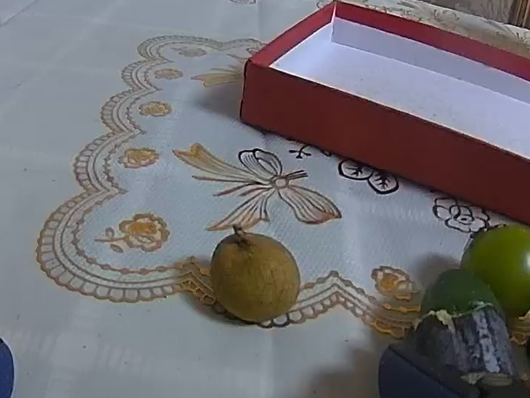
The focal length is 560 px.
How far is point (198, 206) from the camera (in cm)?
22.4
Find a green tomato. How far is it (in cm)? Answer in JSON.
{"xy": [508, 257], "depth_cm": 17.4}
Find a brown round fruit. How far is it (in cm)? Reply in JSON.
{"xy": [256, 274], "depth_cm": 16.6}
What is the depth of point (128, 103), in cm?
29.7
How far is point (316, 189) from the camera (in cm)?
24.3
